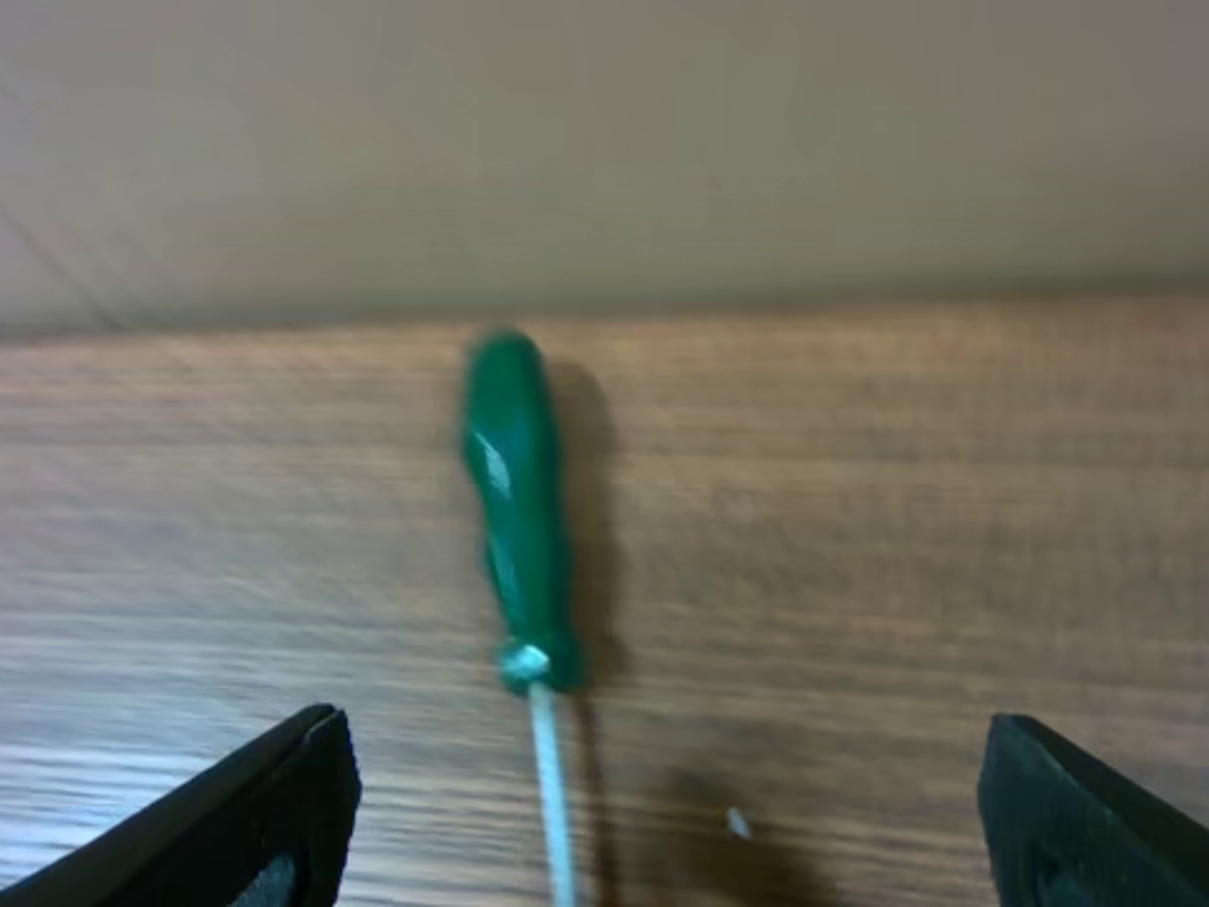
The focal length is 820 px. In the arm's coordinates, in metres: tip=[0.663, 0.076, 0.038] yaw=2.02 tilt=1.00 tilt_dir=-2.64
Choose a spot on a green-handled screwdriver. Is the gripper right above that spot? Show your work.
Green-handled screwdriver: pixel (512, 505)
Where the gripper would land: (691, 811)
Offset right in the image: about -0.032 m
Offset up in the image: about 0.051 m
Image right, in the arm's axes = (cos(yaw), sin(yaw)) = (cos(2.02), sin(2.02)) = (-0.434, 0.901)
Image up, in the arm's axes = (-sin(yaw), cos(yaw)) = (-0.901, -0.434)
Move = offset right * image right + offset up * image up = -0.032 * (-0.434, 0.901) + 0.051 * (-0.901, -0.434) = (-0.032, -0.051) m
Target = tip + move = (0.663, 0.076) + (-0.032, -0.051) = (0.631, 0.025) m
Length of the move = sqrt((-0.032)^2 + (-0.051)^2) = 0.060 m
Lined up (within 0.02 m)? 0.060 >= 0.02, so no
